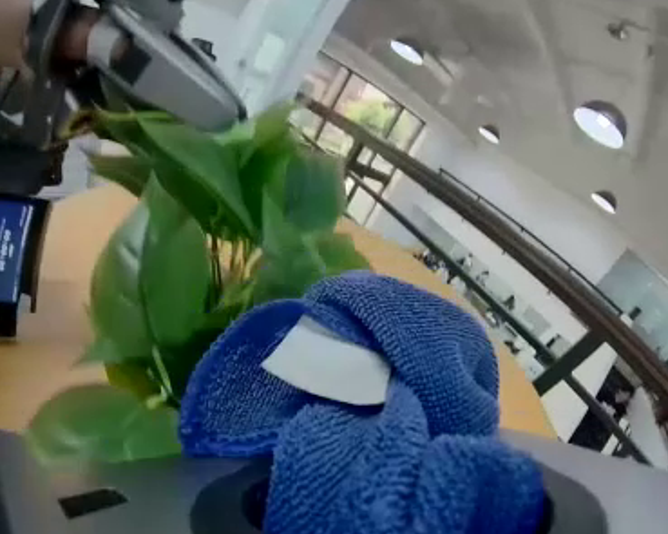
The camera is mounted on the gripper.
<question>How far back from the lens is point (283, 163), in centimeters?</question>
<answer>I'd estimate 15.4 cm.</answer>
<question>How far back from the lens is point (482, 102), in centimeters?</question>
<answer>I'd estimate 426.8 cm.</answer>
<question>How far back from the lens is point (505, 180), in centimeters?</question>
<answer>I'd estimate 504.5 cm.</answer>
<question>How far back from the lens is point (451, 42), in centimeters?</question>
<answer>I'd estimate 349.1 cm.</answer>
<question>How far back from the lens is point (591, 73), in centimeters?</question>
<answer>I'd estimate 226.8 cm.</answer>
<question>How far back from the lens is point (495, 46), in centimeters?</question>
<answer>I'd estimate 311.2 cm.</answer>
